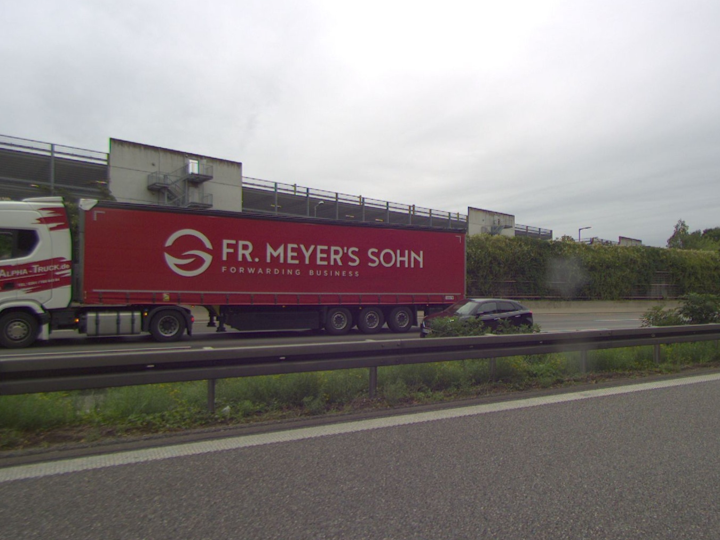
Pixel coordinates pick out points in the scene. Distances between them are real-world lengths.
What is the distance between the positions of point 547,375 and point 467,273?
13.8 m

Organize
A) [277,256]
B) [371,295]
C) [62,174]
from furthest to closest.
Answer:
[62,174] → [371,295] → [277,256]

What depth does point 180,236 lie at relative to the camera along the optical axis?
53.6 ft

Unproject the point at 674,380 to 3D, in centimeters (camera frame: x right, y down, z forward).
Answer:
(472, 159, 761)

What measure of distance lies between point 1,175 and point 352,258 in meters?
51.4

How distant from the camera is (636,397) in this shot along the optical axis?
21.2 ft

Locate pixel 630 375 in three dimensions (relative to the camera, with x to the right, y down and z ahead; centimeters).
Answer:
(426, 160, 805)

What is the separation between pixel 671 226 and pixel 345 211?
48.7 metres

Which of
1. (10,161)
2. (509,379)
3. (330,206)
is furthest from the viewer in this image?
(330,206)

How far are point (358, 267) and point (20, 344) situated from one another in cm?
1035

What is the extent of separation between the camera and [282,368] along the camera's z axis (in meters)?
5.79

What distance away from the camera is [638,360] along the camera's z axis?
920 centimetres

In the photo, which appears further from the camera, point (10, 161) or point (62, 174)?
point (62, 174)

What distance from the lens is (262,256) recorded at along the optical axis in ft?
57.5

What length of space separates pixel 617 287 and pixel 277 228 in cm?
3126

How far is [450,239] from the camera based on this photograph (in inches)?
831

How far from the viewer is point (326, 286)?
18540 millimetres

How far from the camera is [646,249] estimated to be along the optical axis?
41.4 meters

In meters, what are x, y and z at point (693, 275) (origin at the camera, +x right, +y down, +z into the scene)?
(28.77, 0.45, 43.92)

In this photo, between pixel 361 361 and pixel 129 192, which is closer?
pixel 361 361

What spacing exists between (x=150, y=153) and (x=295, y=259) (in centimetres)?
4228

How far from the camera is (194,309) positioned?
1663cm

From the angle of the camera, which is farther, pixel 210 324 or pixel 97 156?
pixel 97 156
